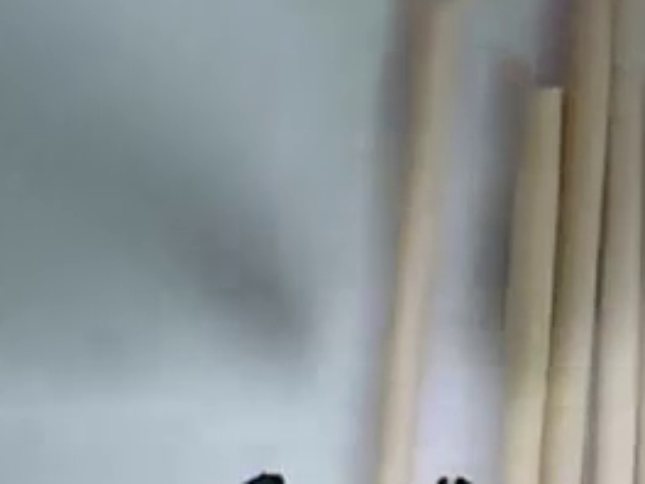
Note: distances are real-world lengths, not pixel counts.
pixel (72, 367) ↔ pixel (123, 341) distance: 8 mm
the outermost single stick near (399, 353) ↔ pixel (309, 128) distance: 31 mm
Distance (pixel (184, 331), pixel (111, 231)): 16 mm
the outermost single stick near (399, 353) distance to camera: 144 mm
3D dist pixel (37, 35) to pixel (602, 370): 83 mm
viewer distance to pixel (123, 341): 142 mm
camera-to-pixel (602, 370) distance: 145 mm
